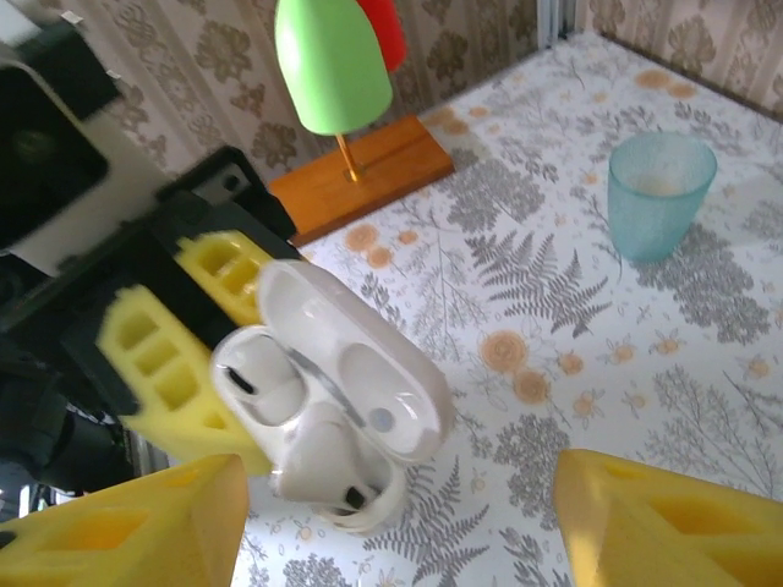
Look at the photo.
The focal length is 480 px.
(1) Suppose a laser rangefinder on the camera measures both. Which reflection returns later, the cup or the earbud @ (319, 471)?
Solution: The cup.
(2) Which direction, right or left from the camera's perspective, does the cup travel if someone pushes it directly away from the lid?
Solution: Right.
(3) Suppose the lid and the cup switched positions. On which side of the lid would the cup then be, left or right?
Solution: Left.
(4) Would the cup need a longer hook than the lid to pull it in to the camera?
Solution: Yes.
